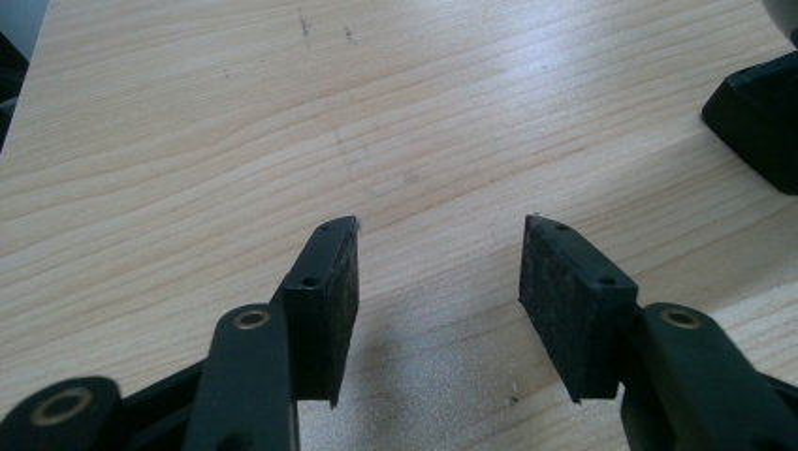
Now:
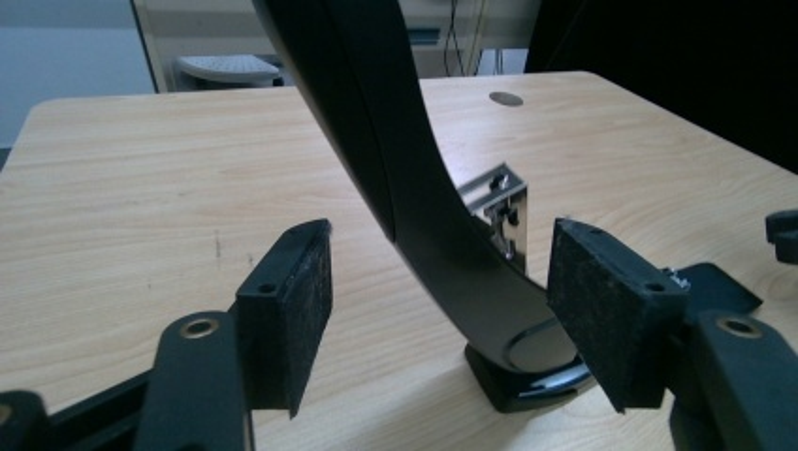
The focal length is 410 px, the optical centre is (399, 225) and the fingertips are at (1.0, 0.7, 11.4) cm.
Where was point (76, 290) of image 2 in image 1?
[146, 89]
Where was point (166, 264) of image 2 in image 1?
[243, 51]
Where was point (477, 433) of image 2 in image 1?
[752, 224]
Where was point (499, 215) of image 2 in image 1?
out of view
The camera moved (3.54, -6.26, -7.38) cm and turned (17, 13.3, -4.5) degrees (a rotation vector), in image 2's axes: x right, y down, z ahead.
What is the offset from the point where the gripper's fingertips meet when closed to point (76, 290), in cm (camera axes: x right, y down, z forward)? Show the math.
Same point in image 1: (146, 89)
Lens distortion: small
Without the rotation = (146, 89) rotated by (-17, -13.3, 4.5) degrees = (23, 177)
Disparity in y = 177 − 290 = -113 px
Pixels from centre = 177 − 225 = -48 px
Depth = (focal length × move down − pixels from centre × move ahead) ÷ disparity = (410 × (-6.26) − (-48) × (-7.38)) ÷ (-113) = (-2566.6 − 354.24) ÷ (-113) = -2920.84 ÷ (-113) = 25.8 cm
Right of the camera ≈ -20.6 cm
Down from the camera ≈ 4.2 cm
From the fingertips = (right, down, depth) − fingertips = (-20.6, 4.2, 25.8) − (1.0, 0.7, 11.4) = (-21.6, 3.5, 14.4) cm
Would closing now pinch that exact spot? no
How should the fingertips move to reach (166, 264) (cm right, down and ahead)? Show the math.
Same point in image 1: (243, 51)
Lens distortion: small
Without the rotation = (243, 51) rotated by (-17, -13.3, 4.5) degrees = (151, 155)
Disparity in y = 155 − 264 = -109 px
Pixels from centre = 155 − 225 = -70 px
Depth = (focal length × move down − pixels from centre × move ahead) ÷ disparity = (410 × (-6.26) − (-70) × (-7.38)) ÷ (-109) = (-2566.6 − 516.6) ÷ (-109) = -3083.2 ÷ (-109) = 28.3 cm
Right of the camera ≈ -16.3 cm
Down from the camera ≈ 2.7 cm
From the fingertips = (right, down, depth) − fingertips = (-16.3, 2.7, 28.3) − (1.0, 0.7, 11.4) = (-17.3, 2.0, 16.9) cm
Would closing now pinch that exact spot? no
